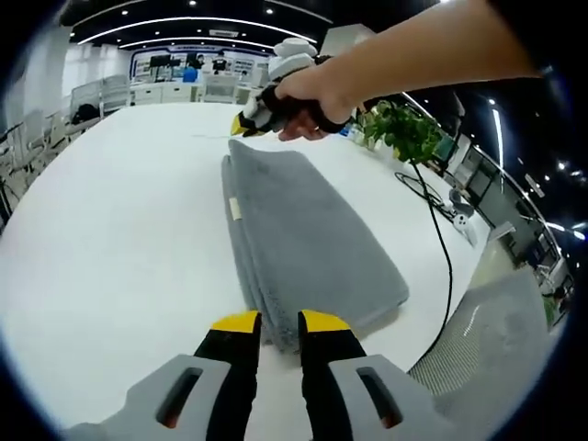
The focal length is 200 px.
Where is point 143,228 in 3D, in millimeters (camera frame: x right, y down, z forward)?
(-171, 5, 184)

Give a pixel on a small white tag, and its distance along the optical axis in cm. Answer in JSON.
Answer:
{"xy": [235, 209], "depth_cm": 24.9}

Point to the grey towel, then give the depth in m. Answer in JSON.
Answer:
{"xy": [303, 230], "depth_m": 0.249}

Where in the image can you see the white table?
(110, 230)

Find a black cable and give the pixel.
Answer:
(444,248)

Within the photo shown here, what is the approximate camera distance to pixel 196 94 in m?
1.909

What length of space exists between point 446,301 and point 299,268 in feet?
0.884

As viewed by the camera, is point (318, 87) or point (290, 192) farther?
point (290, 192)

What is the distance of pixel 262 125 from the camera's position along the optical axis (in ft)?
0.917

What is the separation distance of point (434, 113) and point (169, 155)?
6620 millimetres

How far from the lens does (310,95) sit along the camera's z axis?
0.197m

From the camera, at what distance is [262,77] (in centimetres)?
278.8

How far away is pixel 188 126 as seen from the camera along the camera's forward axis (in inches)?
18.64

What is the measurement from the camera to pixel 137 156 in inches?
11.37

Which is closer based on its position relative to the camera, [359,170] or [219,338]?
[219,338]

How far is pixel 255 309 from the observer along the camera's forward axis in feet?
0.531

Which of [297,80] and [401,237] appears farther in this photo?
[401,237]

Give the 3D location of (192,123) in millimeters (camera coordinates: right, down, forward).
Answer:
(-300, -313, 495)

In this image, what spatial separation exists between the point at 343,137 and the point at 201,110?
27.06 inches

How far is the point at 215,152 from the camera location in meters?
0.374

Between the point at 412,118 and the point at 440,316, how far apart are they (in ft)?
2.387

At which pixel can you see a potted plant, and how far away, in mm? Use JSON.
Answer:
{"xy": [404, 133], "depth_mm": 622}
